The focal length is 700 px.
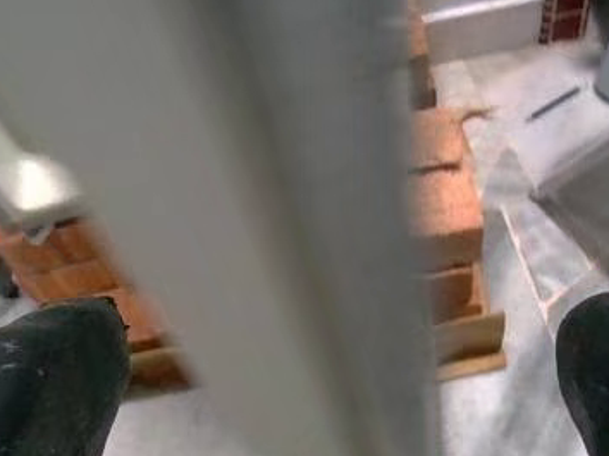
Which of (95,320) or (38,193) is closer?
(95,320)

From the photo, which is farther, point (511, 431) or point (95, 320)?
point (511, 431)

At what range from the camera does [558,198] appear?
0.96m

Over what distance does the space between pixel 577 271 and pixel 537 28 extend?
18.01 inches

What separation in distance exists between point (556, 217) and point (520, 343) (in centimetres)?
19.7

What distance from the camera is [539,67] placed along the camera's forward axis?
44.13 inches

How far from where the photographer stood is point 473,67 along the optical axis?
115.2 centimetres

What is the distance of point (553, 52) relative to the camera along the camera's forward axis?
1.14m

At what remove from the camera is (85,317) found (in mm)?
93

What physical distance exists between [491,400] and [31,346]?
0.79 metres

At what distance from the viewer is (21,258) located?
33.22 inches

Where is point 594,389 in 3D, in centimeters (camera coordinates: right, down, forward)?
(3.8, 2.1, 9.0)

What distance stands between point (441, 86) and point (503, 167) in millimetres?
200

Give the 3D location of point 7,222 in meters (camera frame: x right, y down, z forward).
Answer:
(-0.327, -0.005, 0.772)

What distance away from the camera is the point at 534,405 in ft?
2.60

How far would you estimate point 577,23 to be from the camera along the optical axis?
1.14 metres

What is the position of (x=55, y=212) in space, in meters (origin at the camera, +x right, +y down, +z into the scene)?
(-0.273, -0.016, 0.773)

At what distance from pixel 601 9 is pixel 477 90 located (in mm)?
261

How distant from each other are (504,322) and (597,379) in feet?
2.46

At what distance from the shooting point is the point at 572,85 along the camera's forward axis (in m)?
1.08
